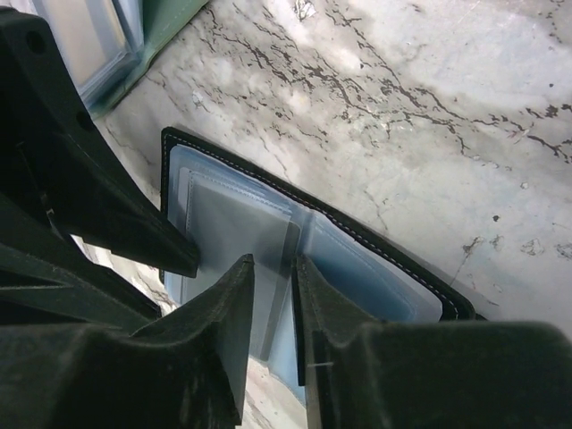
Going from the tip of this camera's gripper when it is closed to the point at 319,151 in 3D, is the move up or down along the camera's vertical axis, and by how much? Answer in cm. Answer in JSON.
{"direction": "up", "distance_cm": 4.4}

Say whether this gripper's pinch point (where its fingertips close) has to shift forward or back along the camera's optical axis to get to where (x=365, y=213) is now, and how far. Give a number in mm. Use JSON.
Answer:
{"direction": "back", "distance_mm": 20}

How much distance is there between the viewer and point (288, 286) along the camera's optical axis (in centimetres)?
15.8

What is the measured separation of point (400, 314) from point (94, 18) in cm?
19.8

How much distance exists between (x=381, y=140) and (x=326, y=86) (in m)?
0.028

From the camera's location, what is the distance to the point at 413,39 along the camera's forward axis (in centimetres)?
10.2

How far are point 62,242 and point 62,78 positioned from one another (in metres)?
0.070

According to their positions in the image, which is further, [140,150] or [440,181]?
[140,150]

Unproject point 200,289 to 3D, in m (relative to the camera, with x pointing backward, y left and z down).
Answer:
(-0.192, 0.048, 0.040)

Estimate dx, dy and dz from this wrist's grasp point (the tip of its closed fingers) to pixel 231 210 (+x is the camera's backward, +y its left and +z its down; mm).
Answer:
(-15, 21, -23)

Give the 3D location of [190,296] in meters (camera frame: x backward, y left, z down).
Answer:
(-0.200, 0.056, 0.045)

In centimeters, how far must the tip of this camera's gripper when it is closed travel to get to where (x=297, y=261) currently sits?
1.5

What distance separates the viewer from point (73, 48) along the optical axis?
18.9cm

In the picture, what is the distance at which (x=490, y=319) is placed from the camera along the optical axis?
0.113 m

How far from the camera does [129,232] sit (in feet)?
0.537

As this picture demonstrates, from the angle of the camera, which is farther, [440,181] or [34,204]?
[34,204]

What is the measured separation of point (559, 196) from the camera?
0.303ft

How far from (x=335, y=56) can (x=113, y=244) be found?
133 millimetres

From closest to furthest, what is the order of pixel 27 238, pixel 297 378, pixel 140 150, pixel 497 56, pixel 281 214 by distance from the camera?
1. pixel 497 56
2. pixel 27 238
3. pixel 281 214
4. pixel 297 378
5. pixel 140 150

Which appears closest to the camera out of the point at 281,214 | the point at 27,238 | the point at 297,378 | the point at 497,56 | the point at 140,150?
the point at 497,56

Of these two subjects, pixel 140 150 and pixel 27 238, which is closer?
pixel 27 238

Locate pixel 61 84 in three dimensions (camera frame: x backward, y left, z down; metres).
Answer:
(-0.142, 0.093, -0.054)

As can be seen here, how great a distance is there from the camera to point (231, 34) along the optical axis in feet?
0.466

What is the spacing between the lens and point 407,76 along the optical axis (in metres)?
0.106

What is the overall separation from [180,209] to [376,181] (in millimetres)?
108

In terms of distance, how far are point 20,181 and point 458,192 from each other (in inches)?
6.98

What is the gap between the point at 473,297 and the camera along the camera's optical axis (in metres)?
0.114
